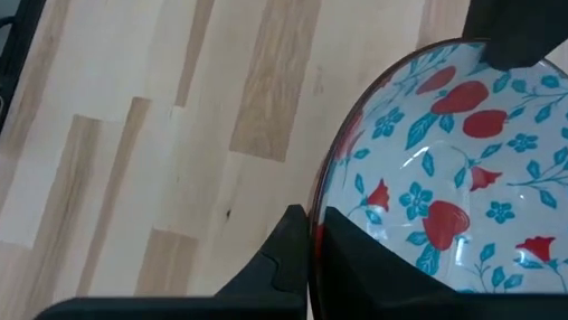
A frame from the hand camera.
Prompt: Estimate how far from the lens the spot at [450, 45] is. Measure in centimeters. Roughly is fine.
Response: The depth is 11 cm.

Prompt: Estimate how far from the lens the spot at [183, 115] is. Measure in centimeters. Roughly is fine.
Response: The depth is 30 cm.

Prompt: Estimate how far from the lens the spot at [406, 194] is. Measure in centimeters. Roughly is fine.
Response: The depth is 15 cm.

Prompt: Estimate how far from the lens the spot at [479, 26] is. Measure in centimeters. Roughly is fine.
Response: The depth is 11 cm.

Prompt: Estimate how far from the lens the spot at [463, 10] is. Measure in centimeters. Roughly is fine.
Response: The depth is 32 cm.

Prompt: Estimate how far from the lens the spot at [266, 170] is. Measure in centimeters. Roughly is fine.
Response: The depth is 29 cm.

